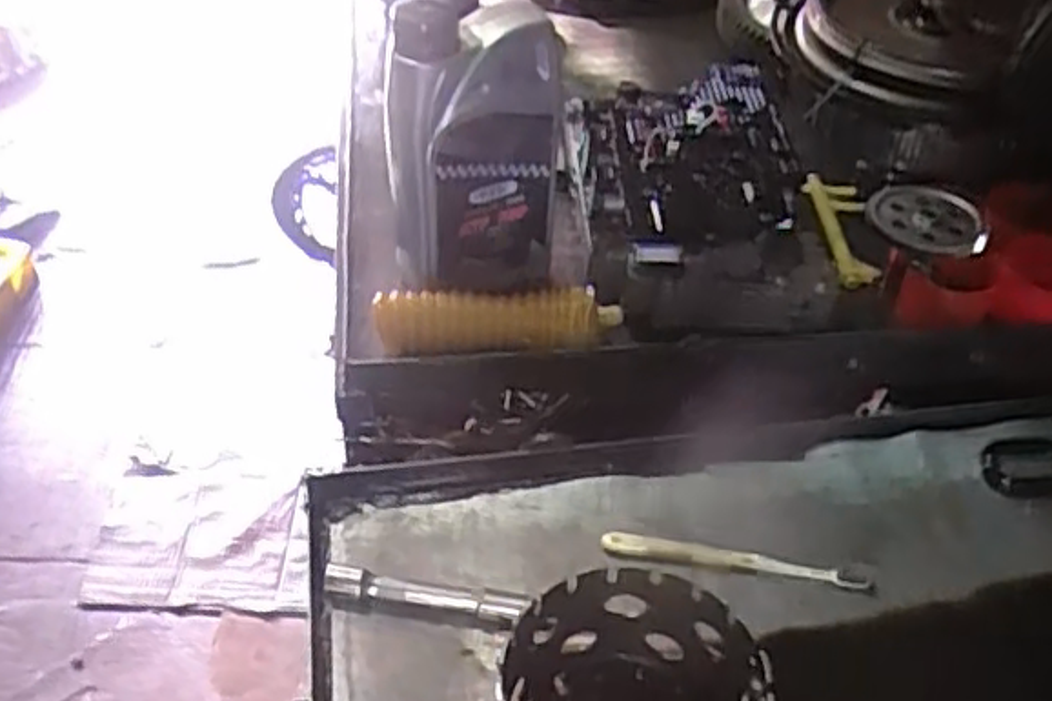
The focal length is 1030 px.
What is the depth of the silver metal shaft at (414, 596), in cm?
69.9
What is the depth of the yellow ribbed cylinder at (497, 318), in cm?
77.3
